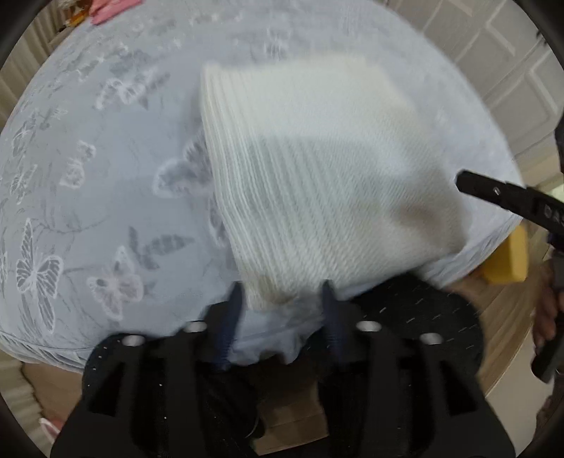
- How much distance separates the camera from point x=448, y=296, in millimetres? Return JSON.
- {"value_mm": 152}
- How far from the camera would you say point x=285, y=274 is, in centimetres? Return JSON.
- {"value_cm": 14.4}
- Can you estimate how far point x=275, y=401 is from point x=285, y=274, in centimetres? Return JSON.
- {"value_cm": 58.5}
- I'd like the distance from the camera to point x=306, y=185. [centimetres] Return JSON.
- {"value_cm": 15.1}
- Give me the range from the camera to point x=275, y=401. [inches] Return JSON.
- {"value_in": 19.1}
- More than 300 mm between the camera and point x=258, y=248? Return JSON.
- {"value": false}
